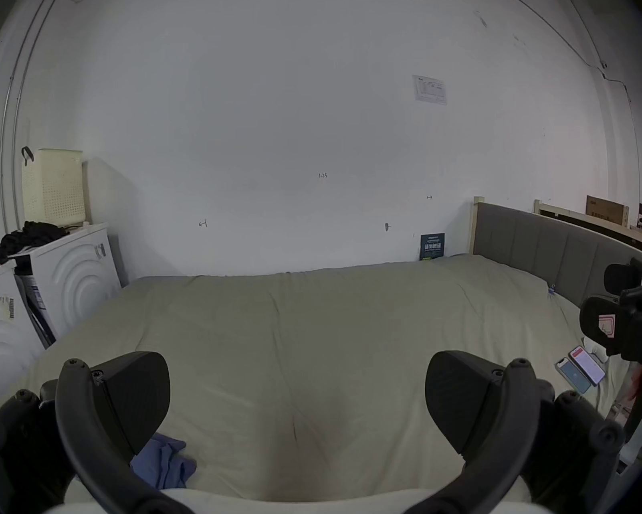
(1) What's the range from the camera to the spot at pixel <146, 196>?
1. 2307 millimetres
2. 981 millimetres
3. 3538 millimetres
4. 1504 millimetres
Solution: 2
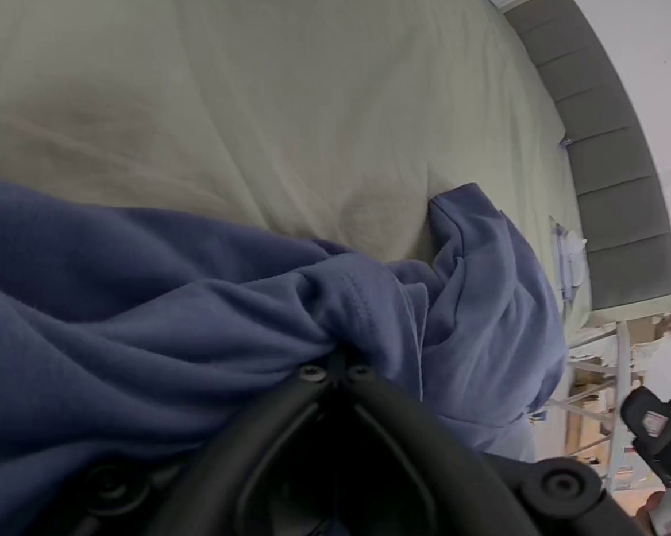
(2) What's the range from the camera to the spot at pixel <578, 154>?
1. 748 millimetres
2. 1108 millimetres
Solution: 1
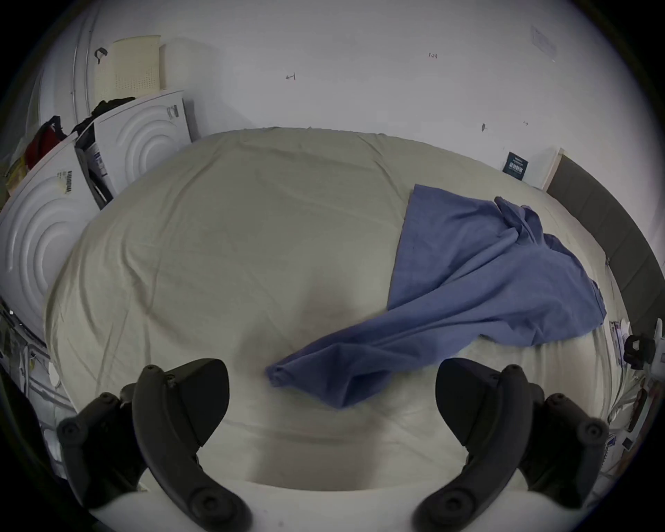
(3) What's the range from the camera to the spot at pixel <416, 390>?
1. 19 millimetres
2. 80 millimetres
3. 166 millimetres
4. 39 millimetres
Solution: 3
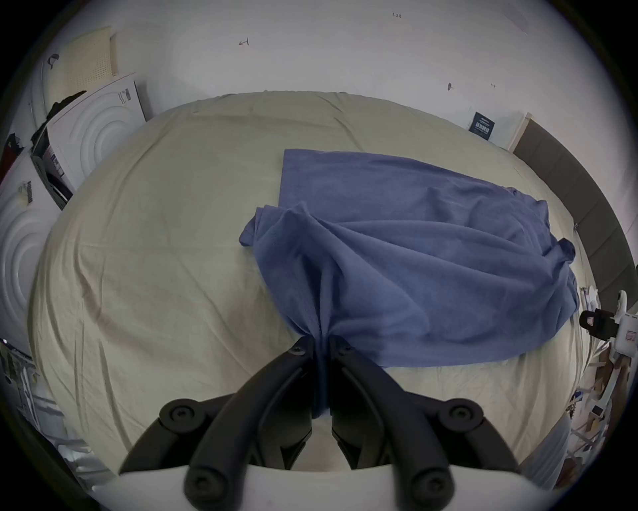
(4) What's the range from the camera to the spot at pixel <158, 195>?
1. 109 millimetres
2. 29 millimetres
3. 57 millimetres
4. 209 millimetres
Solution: 4
